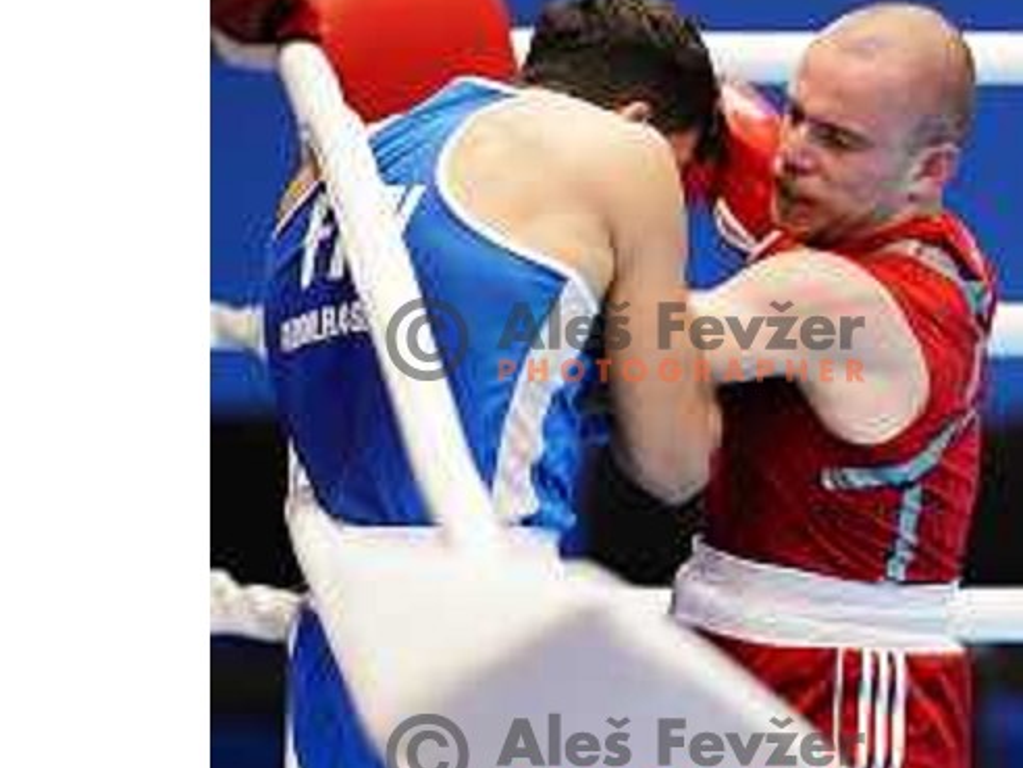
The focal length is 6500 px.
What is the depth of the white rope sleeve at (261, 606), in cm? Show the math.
Edges: (209, 605), (300, 605)
True size ≈ 9.0 cm
Apparent size = 300 - 209 = 91 px
Distance from the camera = focal length · true size / apparent size = 6500 · 9.0 / 91 = 642.9 cm
